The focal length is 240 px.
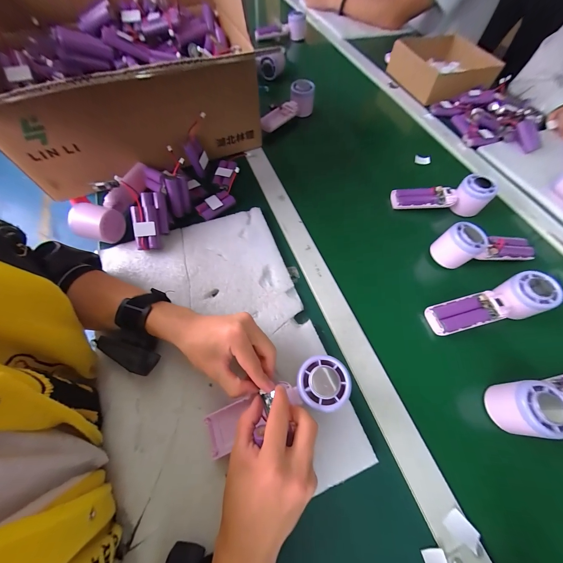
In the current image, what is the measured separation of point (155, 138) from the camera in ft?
1.464

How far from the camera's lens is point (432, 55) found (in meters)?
0.699

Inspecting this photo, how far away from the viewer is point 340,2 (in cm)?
96.1

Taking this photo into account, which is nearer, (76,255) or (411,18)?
(76,255)

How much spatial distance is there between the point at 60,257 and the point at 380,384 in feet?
1.407

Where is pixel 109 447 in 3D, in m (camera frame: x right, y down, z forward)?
(-0.189, 0.182, 0.267)

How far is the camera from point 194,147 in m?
0.442

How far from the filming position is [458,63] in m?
0.695

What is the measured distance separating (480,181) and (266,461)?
0.533 metres

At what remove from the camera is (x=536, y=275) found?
33.6 cm

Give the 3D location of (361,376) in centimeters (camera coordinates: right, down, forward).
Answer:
(10.5, 12.5, 31.9)

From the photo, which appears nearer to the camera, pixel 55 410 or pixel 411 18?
pixel 55 410

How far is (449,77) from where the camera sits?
582 mm

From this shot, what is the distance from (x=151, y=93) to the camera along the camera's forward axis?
0.430m

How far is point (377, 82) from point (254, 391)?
0.849m

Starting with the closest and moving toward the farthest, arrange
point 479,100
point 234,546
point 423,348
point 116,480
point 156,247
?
point 234,546, point 116,480, point 156,247, point 423,348, point 479,100

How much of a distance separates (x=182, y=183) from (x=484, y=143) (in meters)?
0.649

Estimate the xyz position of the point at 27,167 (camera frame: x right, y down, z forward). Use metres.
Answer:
(-0.403, -0.181, 0.385)

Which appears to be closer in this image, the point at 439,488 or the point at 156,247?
the point at 439,488

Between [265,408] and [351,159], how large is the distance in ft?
2.955

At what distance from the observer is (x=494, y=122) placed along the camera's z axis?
58.4 cm

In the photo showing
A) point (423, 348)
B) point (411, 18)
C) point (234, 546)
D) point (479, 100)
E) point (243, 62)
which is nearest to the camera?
point (234, 546)

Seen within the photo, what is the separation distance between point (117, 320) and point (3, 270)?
105mm
